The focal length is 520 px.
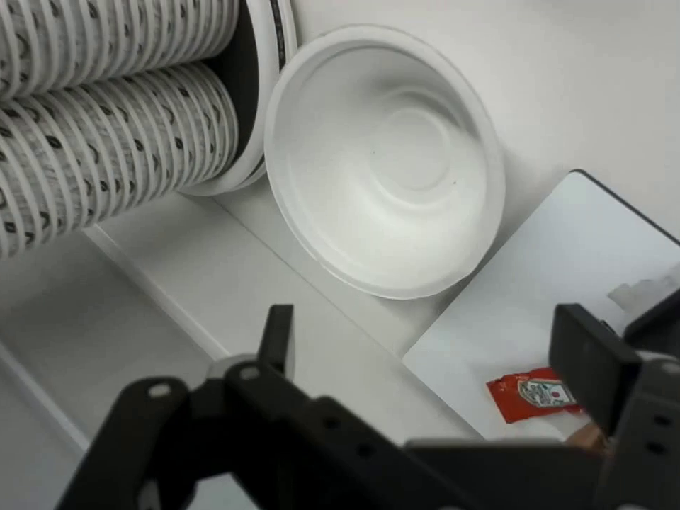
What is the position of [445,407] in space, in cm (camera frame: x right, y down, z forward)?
(8.2, 12.0, 40.9)

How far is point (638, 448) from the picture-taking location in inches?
3.37

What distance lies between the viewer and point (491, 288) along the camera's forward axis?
0.34m

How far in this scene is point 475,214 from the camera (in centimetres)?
30.4

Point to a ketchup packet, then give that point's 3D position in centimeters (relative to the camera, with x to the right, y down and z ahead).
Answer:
(534, 393), at (12.8, 9.1, 34.5)

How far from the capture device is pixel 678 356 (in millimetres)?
241

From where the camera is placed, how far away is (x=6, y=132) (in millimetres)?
274

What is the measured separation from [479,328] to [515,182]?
0.349ft

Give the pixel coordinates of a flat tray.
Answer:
[530,283]

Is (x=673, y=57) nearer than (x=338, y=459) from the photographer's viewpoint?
No

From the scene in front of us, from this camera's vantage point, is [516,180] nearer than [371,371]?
Yes

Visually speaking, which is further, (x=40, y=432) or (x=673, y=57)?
(x=40, y=432)

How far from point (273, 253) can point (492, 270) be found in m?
0.20

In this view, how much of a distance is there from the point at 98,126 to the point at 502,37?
0.23 m

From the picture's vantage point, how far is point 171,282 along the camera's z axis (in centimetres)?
41.1

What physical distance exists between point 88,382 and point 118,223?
0.465ft

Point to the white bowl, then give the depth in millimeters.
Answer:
(382, 162), 343 millimeters

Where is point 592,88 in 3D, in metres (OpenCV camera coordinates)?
(0.122, -0.081, 0.255)

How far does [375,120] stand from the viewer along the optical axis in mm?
331

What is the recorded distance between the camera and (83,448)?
0.31 m
